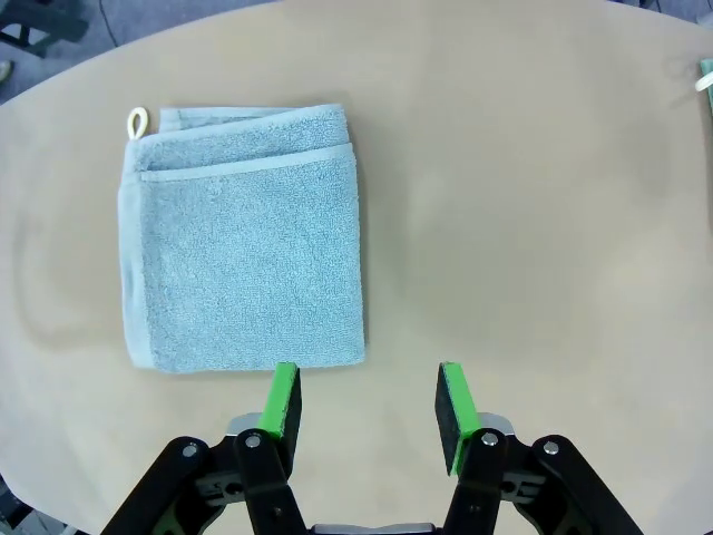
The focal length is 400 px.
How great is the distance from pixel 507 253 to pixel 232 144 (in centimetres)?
21.3

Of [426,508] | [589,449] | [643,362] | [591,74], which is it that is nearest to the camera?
[591,74]

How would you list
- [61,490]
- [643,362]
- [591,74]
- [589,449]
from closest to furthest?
[591,74]
[643,362]
[589,449]
[61,490]

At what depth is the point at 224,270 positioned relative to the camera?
293 millimetres

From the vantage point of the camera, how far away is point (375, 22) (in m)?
0.244

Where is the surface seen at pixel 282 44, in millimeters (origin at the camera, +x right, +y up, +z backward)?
(-54, 167, -255)

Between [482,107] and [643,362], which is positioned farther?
[643,362]

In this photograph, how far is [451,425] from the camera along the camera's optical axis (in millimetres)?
114

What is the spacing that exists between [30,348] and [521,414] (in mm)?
527

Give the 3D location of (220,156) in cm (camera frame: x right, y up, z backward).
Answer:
(-10.2, 8.8, -28.0)

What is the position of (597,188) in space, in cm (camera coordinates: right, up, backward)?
(17.3, 6.2, -25.1)

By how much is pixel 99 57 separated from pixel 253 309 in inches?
10.59

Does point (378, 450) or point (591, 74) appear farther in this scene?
point (378, 450)

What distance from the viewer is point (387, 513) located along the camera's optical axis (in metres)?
0.343

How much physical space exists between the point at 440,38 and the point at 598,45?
0.399 feet

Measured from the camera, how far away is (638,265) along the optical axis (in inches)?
10.22

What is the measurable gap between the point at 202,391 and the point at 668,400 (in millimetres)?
429

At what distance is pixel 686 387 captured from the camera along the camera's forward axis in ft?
0.904

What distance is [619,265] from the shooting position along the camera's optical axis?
262 millimetres

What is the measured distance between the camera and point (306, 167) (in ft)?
0.884

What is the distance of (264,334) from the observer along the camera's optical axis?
0.291m

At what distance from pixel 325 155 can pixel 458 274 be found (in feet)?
0.406

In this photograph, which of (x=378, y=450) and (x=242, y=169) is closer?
(x=242, y=169)
